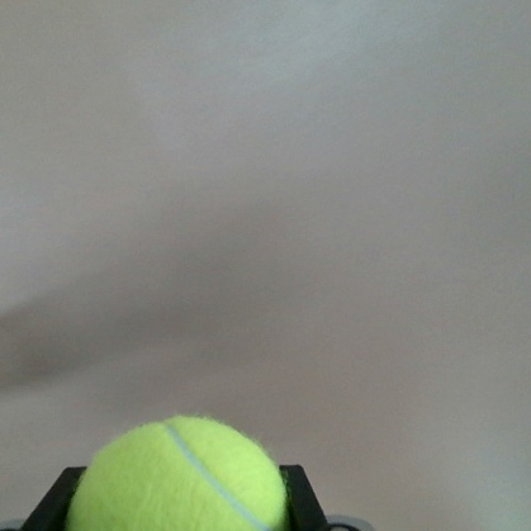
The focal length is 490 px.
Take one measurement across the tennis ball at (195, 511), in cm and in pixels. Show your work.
Physical span ≈ 5.8 cm
Edge pixels: (69, 511), (287, 511)
Span in the image = 287 − 69 = 218 px
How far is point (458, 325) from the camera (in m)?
0.422
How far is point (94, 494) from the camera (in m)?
0.127
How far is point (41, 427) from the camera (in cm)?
48.5
